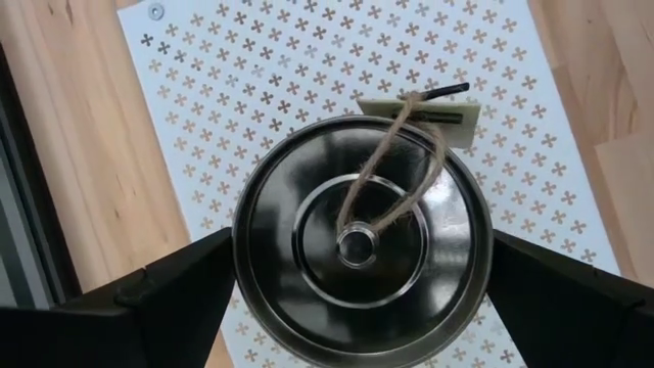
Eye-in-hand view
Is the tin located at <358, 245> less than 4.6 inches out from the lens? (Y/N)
Y.
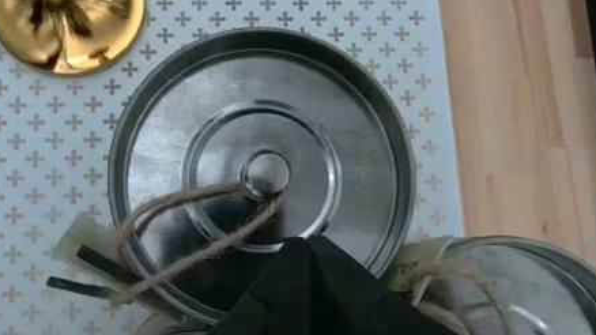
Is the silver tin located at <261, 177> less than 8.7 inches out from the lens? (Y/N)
Y.
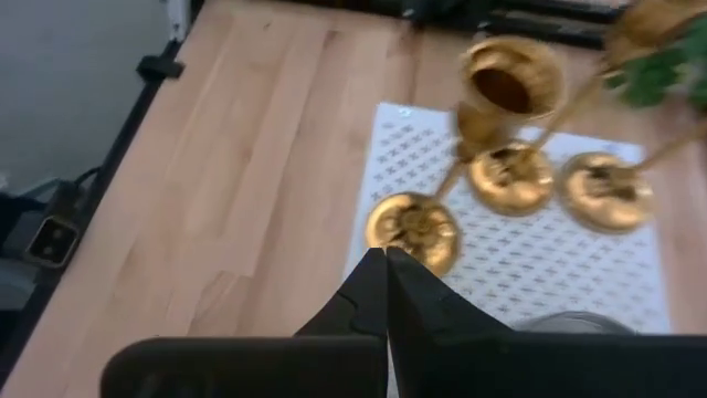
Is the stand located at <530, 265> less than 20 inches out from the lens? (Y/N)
Y.
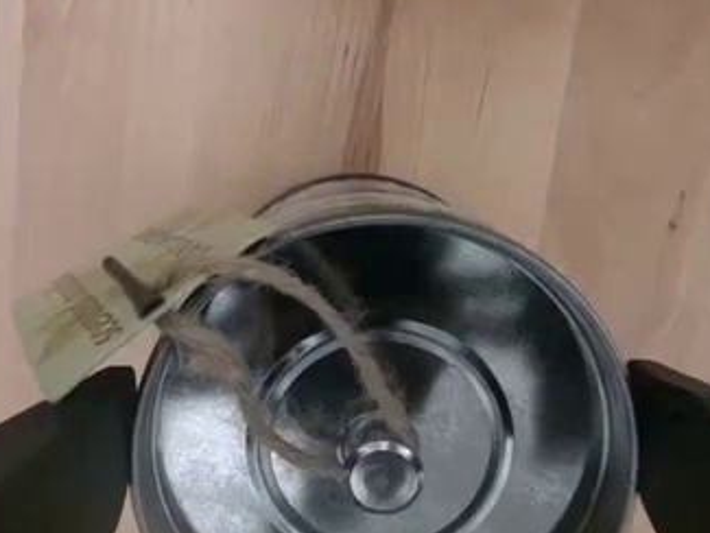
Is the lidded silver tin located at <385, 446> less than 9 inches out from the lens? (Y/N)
Y.
